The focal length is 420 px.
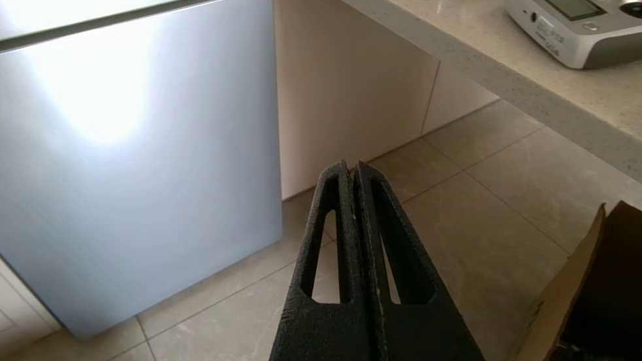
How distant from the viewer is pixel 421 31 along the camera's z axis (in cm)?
57.2

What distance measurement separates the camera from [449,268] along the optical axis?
1.248m

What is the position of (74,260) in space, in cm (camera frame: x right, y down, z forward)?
(-51.3, 16.6, 87.9)

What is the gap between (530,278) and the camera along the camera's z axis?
48.30 inches

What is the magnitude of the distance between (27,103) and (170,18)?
0.846 ft

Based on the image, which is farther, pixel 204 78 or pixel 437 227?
pixel 437 227

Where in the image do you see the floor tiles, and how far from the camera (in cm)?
[471, 213], 139.6 cm

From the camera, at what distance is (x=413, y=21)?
1.897 ft

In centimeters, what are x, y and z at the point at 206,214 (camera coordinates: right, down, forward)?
(-27.3, 8.0, 102.3)

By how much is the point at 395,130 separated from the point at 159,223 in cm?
82.1

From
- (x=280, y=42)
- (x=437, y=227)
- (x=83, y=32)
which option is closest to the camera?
(x=83, y=32)

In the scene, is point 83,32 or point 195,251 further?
point 195,251

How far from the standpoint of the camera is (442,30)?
1.795 ft

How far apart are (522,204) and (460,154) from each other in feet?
0.950

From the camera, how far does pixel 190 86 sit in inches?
31.23

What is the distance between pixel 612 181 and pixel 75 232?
165.8cm

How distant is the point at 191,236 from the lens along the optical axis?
1038 mm

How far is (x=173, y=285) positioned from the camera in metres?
1.113
